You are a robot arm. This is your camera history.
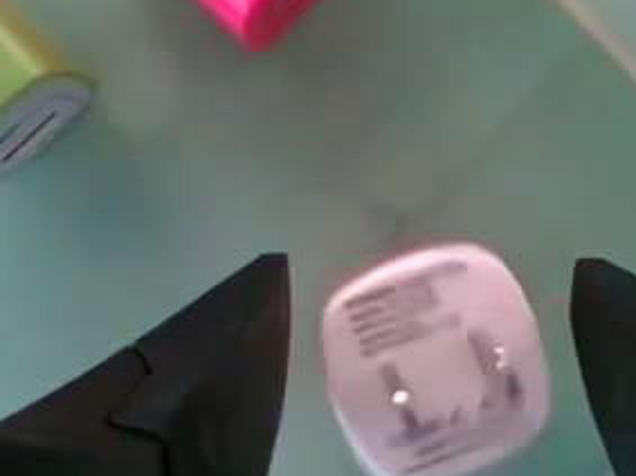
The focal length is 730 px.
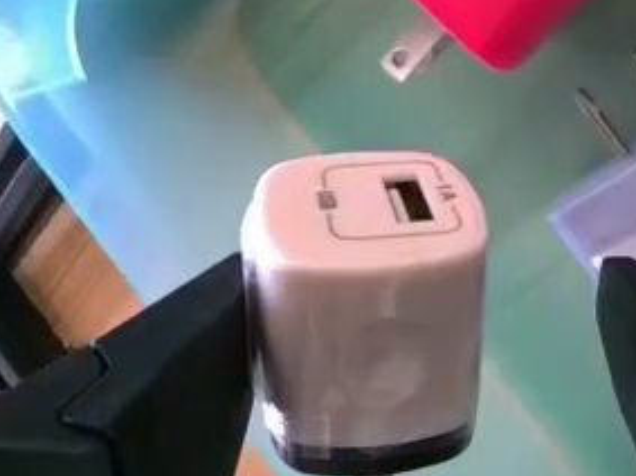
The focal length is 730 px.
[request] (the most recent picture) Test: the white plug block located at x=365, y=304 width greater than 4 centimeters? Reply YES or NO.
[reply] NO
